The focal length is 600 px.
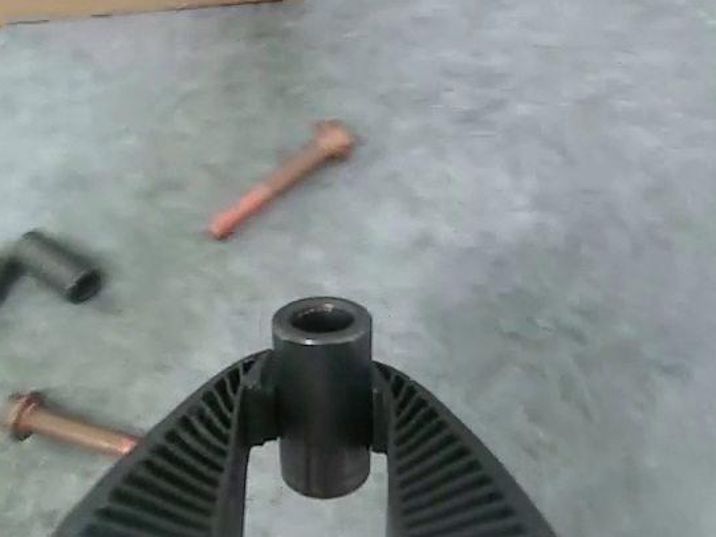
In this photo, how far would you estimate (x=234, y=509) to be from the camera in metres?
0.10

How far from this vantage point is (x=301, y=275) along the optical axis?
25.8 centimetres

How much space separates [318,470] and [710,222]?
8.58 inches

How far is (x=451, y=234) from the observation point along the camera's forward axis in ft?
0.86

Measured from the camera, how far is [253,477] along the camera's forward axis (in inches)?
9.09

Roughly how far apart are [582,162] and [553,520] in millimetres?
152

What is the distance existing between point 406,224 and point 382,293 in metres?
0.03

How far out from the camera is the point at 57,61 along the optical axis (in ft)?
0.99

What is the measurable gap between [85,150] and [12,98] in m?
0.05

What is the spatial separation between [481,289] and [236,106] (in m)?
0.15

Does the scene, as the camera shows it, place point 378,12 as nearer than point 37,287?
No

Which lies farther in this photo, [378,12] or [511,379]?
[378,12]

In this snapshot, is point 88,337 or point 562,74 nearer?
point 88,337

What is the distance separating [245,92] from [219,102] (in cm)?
1.4

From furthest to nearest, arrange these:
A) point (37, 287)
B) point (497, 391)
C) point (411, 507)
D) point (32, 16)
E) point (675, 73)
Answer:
point (32, 16), point (675, 73), point (37, 287), point (497, 391), point (411, 507)

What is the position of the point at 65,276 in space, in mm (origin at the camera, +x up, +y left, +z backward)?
(-3, 120, -246)

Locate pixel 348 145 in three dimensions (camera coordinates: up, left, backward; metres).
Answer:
(0.055, 0.004, -0.267)

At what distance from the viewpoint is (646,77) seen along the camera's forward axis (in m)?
0.28

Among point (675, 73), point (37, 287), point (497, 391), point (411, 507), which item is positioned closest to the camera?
point (411, 507)

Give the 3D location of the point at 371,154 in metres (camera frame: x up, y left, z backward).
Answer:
(0.053, -0.006, -0.277)

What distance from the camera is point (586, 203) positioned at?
0.865ft

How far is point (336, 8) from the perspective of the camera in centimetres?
30.7

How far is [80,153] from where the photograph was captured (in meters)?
0.28
